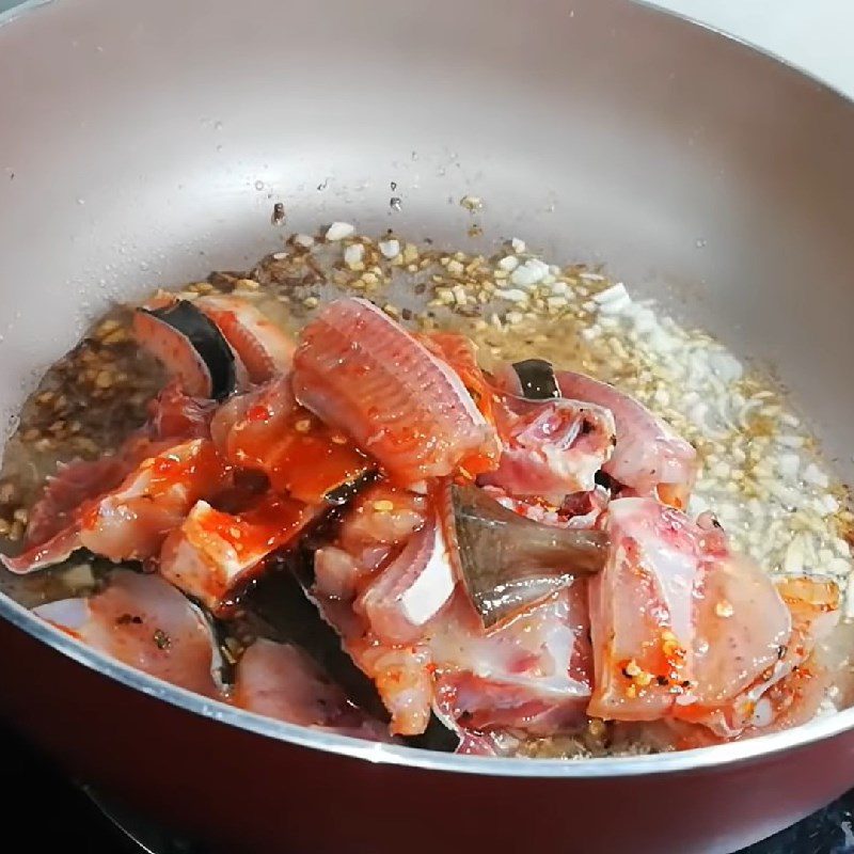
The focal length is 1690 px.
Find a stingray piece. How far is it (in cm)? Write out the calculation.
Location: (515, 555)
Edge pixels: (453, 538), (598, 570)
Span in the image = √((598 − 453)² + (570 − 538)²) = 148 px
Real span ≈ 4.8 cm
Depth = focal length × real span / span in the image = 1690 × 4.8 / 148 = 54.8 cm
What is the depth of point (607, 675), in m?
0.539
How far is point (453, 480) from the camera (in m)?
0.556
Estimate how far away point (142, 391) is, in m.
0.645
